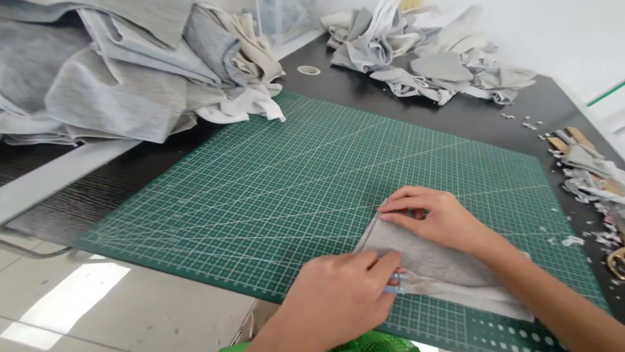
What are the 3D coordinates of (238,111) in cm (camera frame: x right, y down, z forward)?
(-12.3, -14.9, 40.2)

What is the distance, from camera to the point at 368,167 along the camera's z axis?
35.6 cm

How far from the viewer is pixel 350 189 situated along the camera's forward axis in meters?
0.324

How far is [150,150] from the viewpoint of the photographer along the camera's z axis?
1.197 ft

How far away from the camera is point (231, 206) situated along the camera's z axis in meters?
0.298

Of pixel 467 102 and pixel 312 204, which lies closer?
pixel 312 204

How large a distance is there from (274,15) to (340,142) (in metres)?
0.514

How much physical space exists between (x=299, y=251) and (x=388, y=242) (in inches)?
4.29

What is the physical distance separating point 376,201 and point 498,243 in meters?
0.153

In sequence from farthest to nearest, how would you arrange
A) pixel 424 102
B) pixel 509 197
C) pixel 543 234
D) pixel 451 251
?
1. pixel 424 102
2. pixel 509 197
3. pixel 543 234
4. pixel 451 251

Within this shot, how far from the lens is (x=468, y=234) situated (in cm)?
21.5

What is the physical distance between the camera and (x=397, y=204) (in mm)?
263

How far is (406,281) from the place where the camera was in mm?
214

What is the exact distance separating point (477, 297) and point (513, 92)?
757 mm

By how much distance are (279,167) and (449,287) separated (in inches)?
11.55

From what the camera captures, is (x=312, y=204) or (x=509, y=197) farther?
(x=509, y=197)

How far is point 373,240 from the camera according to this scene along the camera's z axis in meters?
0.267

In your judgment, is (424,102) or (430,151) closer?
(430,151)

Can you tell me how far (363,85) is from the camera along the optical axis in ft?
2.019

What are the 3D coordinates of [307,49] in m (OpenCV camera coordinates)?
(-0.012, -0.635, 0.828)

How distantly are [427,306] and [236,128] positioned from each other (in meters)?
0.425

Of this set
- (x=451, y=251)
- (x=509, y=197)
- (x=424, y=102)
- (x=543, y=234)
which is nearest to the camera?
(x=451, y=251)

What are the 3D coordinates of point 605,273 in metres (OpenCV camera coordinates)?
(0.421, 0.187, 0.261)
